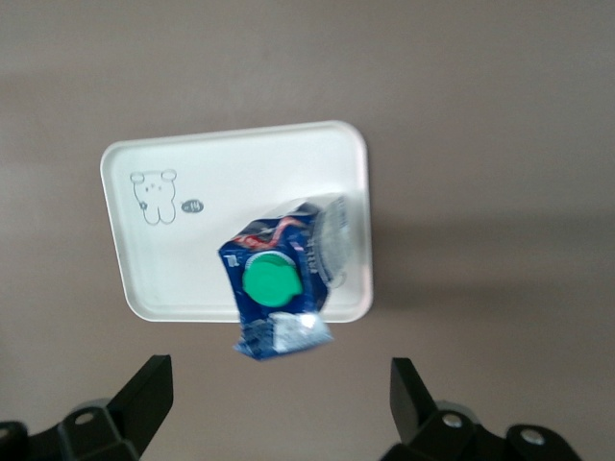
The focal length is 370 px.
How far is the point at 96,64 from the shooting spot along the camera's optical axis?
1.388ft

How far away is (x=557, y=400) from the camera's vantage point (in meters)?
0.410

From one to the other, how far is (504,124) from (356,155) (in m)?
0.146

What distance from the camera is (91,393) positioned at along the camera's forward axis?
0.533m

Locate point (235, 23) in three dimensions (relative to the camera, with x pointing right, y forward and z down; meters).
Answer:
(-0.077, 0.385, -0.218)

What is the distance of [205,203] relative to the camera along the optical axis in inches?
17.15

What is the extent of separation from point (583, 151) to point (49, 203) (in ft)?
2.006

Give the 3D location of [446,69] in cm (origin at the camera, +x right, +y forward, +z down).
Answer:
(13.2, 35.8, -15.8)

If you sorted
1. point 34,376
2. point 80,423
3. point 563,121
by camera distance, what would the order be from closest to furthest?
point 80,423 → point 563,121 → point 34,376

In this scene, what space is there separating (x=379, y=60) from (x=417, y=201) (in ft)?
0.483

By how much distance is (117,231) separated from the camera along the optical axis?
459 millimetres

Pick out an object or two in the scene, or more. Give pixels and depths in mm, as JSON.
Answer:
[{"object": "milk", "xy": [276, 289], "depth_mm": 259}, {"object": "tray", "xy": [182, 275], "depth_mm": 463}]

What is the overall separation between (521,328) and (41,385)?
0.657m

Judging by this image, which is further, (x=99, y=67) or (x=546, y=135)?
(x=99, y=67)

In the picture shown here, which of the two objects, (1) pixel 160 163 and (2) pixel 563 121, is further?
(1) pixel 160 163

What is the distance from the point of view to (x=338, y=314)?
1.385ft

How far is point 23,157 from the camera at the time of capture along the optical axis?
467 mm

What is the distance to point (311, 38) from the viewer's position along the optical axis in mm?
375
